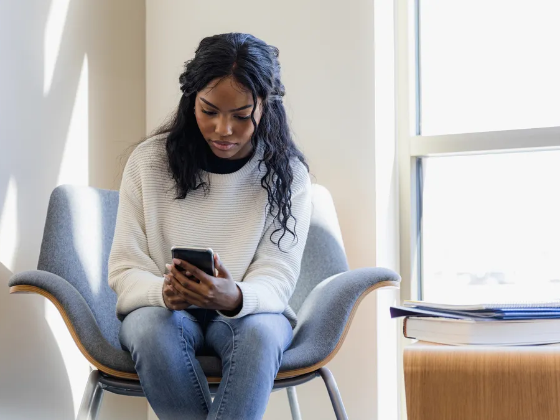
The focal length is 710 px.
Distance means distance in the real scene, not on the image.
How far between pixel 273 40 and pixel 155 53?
47cm

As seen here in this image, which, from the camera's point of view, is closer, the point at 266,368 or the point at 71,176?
the point at 266,368

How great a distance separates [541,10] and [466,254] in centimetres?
76

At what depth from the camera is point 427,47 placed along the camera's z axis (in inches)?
90.3

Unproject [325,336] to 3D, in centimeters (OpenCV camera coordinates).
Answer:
(10, 28, 156)

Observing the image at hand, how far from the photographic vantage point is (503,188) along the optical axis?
2.18 metres

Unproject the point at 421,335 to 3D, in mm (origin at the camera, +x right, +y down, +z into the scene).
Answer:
(207, 184, 1053)

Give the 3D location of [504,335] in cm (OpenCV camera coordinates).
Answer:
(31, 17, 100)

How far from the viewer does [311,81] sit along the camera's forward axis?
88.3 inches

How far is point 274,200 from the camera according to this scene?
1662 millimetres

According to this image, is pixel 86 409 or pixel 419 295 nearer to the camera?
pixel 86 409

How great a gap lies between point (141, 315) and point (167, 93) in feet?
3.99

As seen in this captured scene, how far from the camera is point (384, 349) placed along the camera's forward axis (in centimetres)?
217

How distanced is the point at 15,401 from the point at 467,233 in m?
1.44

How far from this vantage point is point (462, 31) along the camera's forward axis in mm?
2237

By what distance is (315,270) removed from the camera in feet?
6.28

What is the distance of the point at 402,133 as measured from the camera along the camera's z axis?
2272 mm

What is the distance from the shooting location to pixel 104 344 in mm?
1485

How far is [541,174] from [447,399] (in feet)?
4.48

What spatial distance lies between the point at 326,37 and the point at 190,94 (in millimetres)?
712

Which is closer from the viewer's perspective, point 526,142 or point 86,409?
point 86,409
